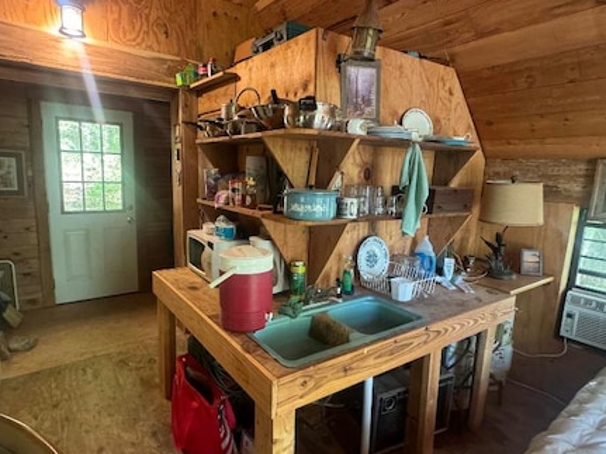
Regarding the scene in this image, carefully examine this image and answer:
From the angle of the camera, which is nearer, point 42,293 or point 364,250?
point 364,250

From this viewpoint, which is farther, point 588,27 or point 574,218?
point 574,218

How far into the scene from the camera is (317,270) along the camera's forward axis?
1.91 m

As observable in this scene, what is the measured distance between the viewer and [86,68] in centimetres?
224

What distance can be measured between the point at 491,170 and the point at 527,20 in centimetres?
113

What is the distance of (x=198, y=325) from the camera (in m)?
1.60

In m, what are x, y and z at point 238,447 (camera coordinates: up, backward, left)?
(-1.02, -1.72, 0.30)

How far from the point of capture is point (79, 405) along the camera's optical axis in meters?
2.21

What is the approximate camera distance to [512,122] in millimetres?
2342

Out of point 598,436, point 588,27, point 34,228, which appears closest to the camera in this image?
point 598,436

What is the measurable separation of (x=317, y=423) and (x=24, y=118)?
11.8ft

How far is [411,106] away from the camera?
2.08 m

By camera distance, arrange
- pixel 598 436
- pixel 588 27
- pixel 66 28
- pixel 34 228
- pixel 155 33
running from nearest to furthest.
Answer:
pixel 598 436
pixel 588 27
pixel 66 28
pixel 155 33
pixel 34 228

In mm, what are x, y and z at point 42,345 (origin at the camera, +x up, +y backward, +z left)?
(-947, -2949, 2081)

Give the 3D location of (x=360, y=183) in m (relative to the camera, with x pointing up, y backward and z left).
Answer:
(0.23, -1.99, -0.30)

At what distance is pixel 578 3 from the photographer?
1630 mm

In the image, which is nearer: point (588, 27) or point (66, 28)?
point (588, 27)

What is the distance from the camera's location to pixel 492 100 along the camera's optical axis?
2.29 metres

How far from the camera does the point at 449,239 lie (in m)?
2.37

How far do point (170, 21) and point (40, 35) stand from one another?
770 millimetres

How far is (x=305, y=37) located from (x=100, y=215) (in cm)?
312

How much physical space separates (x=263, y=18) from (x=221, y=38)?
14.1 inches

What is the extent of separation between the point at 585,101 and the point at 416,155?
952mm
